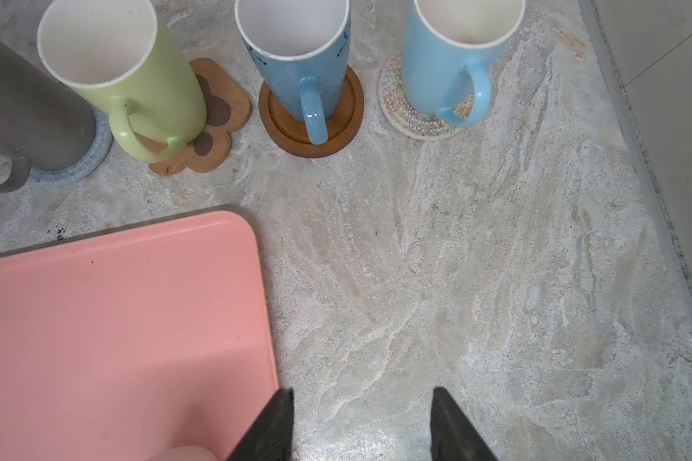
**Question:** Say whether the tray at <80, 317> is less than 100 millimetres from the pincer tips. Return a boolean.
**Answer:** false

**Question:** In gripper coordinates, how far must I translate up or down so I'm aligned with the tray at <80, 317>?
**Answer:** down: 103 millimetres

